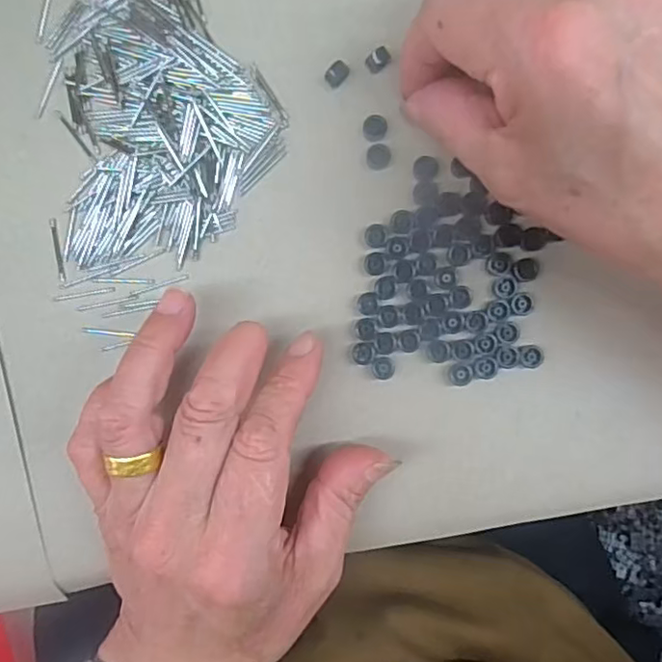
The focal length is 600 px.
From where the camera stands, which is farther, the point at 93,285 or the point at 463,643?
the point at 463,643

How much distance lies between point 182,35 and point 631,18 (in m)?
0.16

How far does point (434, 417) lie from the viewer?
24.2 cm

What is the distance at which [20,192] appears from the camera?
0.791ft

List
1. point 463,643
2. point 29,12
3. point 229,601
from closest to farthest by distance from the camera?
point 229,601 < point 29,12 < point 463,643

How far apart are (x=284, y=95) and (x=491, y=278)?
108 mm

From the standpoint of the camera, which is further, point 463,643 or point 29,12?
point 463,643

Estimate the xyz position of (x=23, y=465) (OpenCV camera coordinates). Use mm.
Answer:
(-127, 56, 239)

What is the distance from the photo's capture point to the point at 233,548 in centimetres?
18.4

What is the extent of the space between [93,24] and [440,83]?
0.444ft

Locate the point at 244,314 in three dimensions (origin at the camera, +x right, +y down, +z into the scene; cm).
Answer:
(-3.6, -0.6, 24.2)

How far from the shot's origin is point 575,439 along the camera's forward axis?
24.6cm

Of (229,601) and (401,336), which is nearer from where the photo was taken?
(229,601)

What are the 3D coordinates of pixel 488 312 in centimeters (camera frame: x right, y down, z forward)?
(6.1, -0.6, 24.1)

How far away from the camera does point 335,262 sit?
0.24 meters

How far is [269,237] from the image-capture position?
0.24 meters

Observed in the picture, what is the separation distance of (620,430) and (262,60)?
0.20 meters

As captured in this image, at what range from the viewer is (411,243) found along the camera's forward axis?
239 millimetres

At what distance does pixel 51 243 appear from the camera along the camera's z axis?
241 mm

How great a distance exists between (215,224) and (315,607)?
0.15m

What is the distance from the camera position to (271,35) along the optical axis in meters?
0.24

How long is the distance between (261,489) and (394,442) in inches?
2.82

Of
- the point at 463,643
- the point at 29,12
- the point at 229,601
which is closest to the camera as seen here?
the point at 229,601
